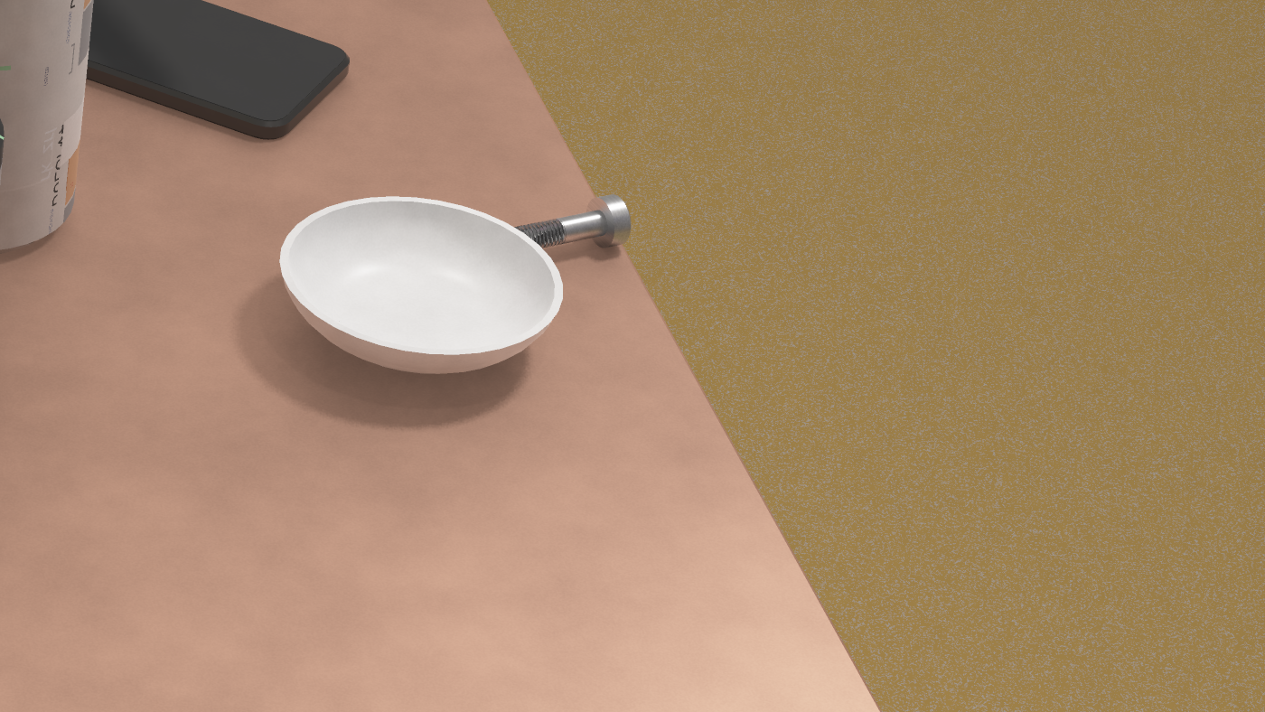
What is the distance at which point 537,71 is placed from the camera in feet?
10.382

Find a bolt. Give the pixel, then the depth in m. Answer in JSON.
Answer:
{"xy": [590, 224], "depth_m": 1.437}

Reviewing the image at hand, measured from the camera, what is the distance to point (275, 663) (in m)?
1.216

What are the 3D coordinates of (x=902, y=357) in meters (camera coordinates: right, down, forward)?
(0.200, 0.001, 2.899)

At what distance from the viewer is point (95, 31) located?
1505 millimetres

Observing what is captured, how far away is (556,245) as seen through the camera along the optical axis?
4.709ft

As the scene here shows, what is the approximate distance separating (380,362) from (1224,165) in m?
1.971

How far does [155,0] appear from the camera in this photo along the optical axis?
1532mm

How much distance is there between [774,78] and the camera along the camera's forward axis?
3.219 meters

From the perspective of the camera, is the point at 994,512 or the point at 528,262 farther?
the point at 994,512

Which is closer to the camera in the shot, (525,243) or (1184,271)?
(525,243)

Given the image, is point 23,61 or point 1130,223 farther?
point 1130,223

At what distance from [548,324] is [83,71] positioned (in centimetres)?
18.6

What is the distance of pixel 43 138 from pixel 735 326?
1.566 m

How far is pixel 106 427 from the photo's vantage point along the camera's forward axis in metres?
1.305

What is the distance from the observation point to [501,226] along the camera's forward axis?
140.5 centimetres

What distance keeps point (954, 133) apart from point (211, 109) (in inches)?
69.71

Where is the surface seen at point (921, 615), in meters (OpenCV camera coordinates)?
(0.195, 0.175, 2.636)
